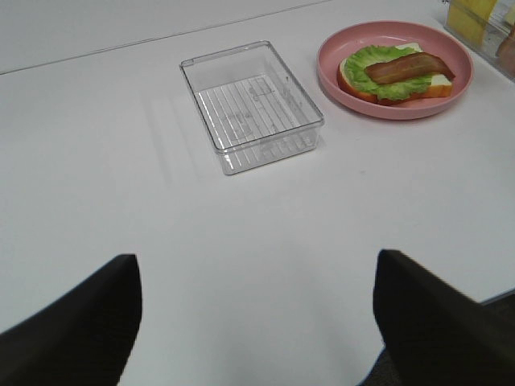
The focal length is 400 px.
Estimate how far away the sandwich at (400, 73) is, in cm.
53.8
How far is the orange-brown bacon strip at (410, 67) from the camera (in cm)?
54.1
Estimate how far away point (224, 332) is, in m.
0.35
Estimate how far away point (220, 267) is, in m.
0.40
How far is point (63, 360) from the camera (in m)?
0.07
